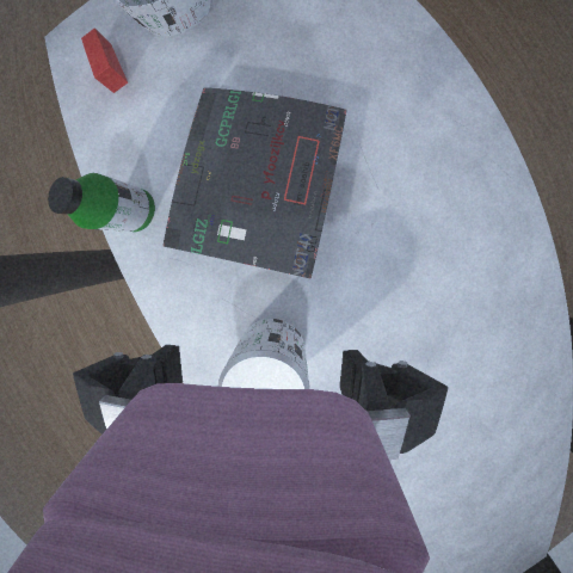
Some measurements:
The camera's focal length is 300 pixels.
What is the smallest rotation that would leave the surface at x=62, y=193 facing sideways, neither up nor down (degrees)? 90 deg
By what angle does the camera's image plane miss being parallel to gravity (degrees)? 82 deg
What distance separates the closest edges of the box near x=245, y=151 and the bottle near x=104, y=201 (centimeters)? 3.4 centimeters
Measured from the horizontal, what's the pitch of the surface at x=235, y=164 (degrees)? 0 deg
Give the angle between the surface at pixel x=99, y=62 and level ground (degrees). 1 deg
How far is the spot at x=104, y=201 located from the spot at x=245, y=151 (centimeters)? 14.1 centimeters
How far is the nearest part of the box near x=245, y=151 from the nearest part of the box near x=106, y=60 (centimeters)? 13.1 centimeters
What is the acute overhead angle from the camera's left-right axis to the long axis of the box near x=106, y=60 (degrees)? 62 deg
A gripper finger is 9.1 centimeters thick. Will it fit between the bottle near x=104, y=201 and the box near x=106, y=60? yes
